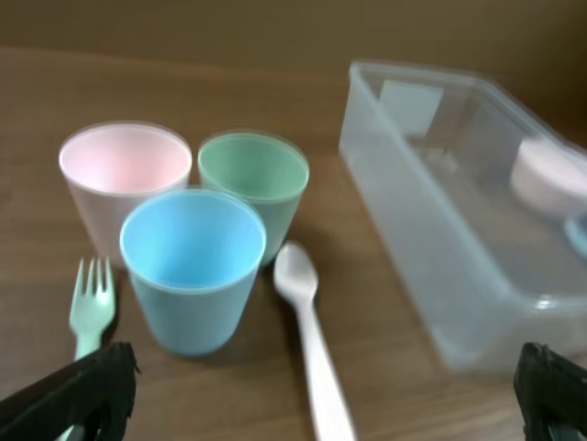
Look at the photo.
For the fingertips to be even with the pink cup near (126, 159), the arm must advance 20.3 cm.
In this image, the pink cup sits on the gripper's left.
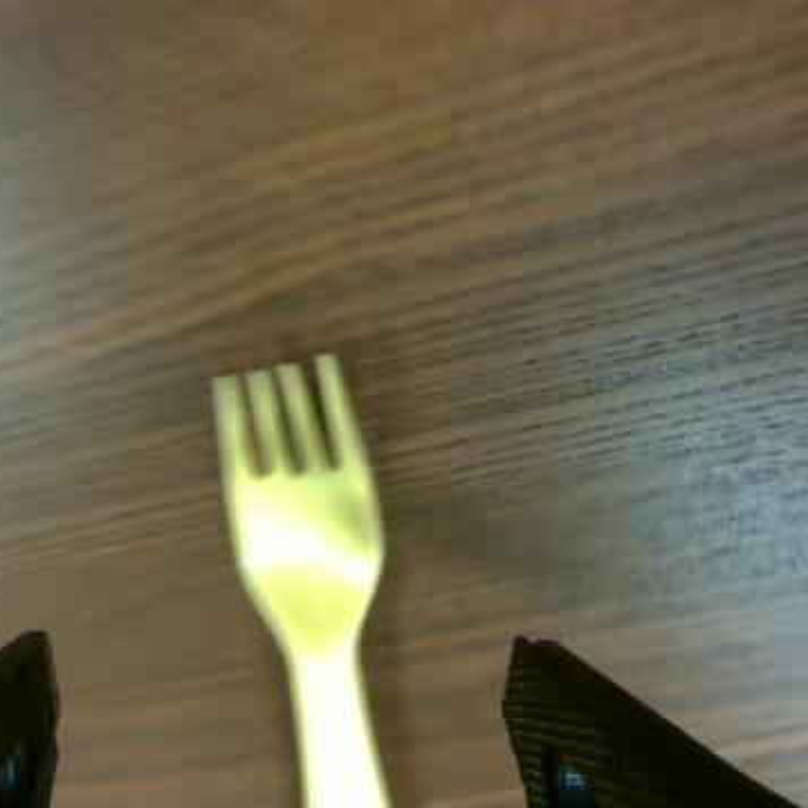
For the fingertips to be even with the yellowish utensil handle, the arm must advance 4.0 cm.
